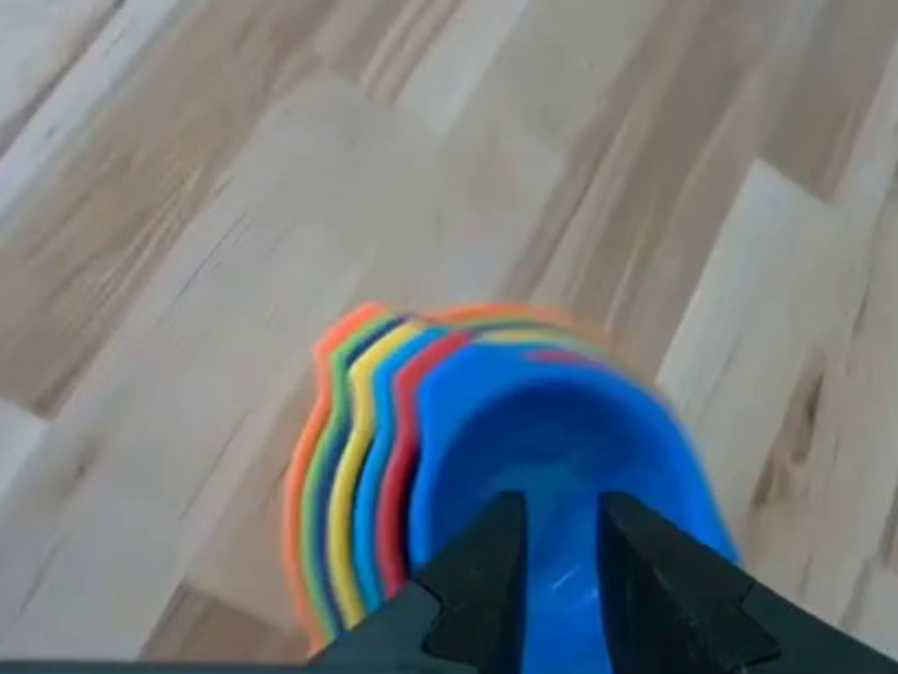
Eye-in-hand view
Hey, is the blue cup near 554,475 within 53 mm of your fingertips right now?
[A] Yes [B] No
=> [A]
